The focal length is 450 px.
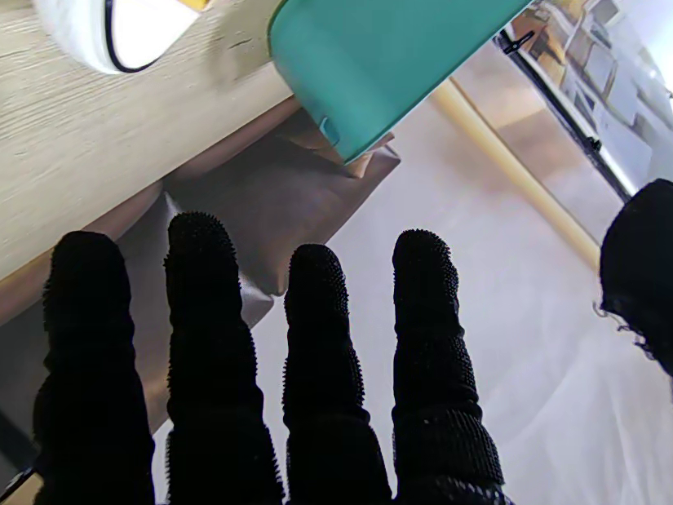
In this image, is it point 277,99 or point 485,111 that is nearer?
point 277,99

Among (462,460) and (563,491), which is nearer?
(462,460)

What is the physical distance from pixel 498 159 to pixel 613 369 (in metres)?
0.462

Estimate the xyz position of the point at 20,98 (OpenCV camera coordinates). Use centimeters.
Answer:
(-16.9, -8.3, 22.3)

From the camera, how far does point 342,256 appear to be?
674 millimetres

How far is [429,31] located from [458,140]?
22.99 inches

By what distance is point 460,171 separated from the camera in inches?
35.30

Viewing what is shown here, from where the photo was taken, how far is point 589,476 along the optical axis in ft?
2.365

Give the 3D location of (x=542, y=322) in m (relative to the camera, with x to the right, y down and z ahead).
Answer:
(0.366, 0.125, 0.830)

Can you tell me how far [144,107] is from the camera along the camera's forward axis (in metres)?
0.351

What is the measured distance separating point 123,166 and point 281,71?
0.599 ft

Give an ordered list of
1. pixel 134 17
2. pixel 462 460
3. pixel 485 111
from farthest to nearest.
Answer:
pixel 485 111 > pixel 134 17 > pixel 462 460

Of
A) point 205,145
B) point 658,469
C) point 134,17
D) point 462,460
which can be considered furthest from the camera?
point 658,469

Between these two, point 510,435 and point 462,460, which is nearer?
point 462,460

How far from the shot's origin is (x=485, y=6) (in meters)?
0.371

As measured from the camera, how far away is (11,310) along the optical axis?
0.424 metres

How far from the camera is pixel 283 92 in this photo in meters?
0.671

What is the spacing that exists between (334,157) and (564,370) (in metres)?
0.539

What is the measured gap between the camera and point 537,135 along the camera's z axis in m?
1.103

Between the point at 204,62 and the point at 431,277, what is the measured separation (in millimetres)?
333

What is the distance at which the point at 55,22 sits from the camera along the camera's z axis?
15.4cm

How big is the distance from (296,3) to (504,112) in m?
0.814

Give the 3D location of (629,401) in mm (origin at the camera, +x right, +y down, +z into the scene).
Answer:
(528, 271, 852)
